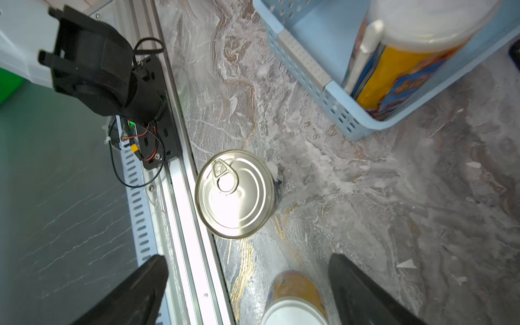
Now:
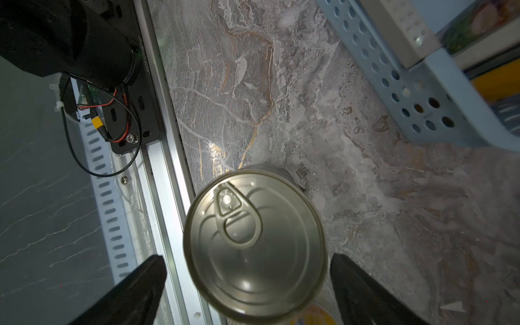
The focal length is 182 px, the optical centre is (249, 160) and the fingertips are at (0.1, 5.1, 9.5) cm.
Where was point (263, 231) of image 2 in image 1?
[238, 182]
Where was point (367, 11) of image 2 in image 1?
[296, 62]
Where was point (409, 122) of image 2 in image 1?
[344, 126]
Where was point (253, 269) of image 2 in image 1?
[234, 206]
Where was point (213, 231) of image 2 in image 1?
[211, 188]
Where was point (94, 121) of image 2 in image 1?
[132, 147]
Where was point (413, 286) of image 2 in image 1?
[373, 250]
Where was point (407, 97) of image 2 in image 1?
[336, 110]
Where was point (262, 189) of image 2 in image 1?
[237, 160]
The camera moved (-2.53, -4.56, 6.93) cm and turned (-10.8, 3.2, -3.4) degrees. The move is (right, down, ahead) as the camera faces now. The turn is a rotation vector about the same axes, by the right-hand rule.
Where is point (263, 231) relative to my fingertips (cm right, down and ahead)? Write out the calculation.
Same point in image 1: (238, 182)
Lens distortion: small
Corrected for the turn = (238, 182) rotated by (10.8, -3.2, 3.4) degrees = (228, 147)
Parallax in y = 147 - 231 = -84 px
Pixels from centre = 147 - 160 = -13 px
Depth = (focal length * move down - pixels from centre * move ahead) / parallax = (182 * (-4.56) - (-13) * 6.93) / (-84) = (-829.92 - (-90.09)) / (-84) = -739.83 / (-84) = 8.8 cm
Right of the camera ≈ 0.7 cm
Down from the camera ≈ 3.2 cm
From the fingertips = (right, down, depth) - fingertips = (0.7, 3.2, 8.8) - (0.1, 5.1, 9.5) = (0.6, -1.9, -0.7) cm
Between the fingers? no
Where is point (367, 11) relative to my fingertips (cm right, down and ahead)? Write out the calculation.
Same point in image 1: (296, 62)
Lens distortion: small
Corrected for the turn = (296, 62) rotated by (10.8, -3.2, 3.4) degrees = (298, 17)
Parallax in x = 298 - 367 = -69 px
Pixels from centre = 298 - 249 = 49 px
Depth = (focal length * move right - pixels from centre * move ahead) / parallax = (182 * (-2.53) - 49 * 6.93) / (-69) = (-460.46 - 339.57) / (-69) = -800.03 / (-69) = 11.6 cm
Right of the camera ≈ 7.6 cm
Down from the camera ≈ -8.9 cm
From the fingertips = (right, down, depth) - fingertips = (7.6, -8.9, 11.6) - (0.1, 5.1, 9.5) = (7.5, -14.0, 2.1) cm
Between the fingers? no
